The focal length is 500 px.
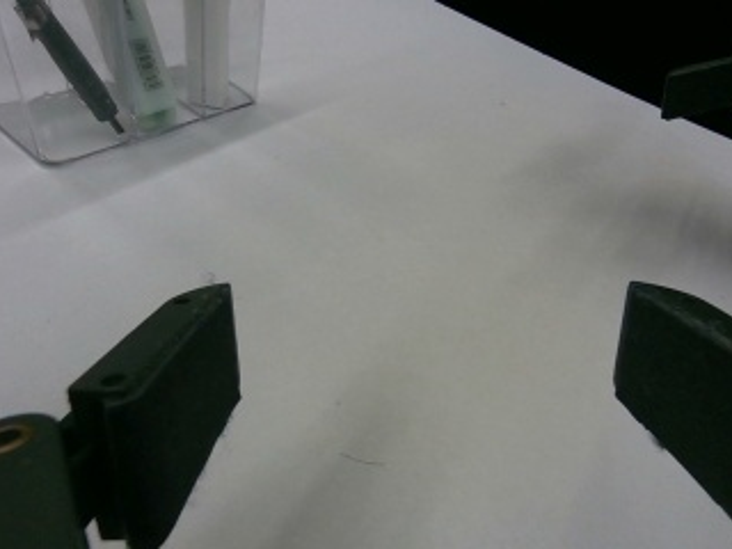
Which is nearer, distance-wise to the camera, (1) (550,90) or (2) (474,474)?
(2) (474,474)

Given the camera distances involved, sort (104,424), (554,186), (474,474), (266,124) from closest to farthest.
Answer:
(104,424) < (474,474) < (266,124) < (554,186)

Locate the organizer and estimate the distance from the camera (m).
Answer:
(108, 81), 0.223 m

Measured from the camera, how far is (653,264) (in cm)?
27.7

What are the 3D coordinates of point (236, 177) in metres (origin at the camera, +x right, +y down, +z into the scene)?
(-0.065, -0.049, 0.253)

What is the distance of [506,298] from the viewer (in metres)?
0.231

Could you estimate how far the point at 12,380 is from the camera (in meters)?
0.157

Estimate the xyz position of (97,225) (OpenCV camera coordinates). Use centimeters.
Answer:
(-11.1, -2.0, 21.0)

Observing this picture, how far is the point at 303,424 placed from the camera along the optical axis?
0.167 meters

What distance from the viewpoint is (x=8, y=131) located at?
0.762 feet

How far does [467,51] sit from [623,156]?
178 mm

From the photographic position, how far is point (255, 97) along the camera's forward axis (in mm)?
302

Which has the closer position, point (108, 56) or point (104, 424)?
point (104, 424)

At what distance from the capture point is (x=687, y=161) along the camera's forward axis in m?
0.385

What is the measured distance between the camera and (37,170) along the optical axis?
0.226 metres

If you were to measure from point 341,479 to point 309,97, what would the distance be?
0.251 m

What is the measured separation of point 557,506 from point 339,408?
0.265 feet

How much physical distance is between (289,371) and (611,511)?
122 millimetres
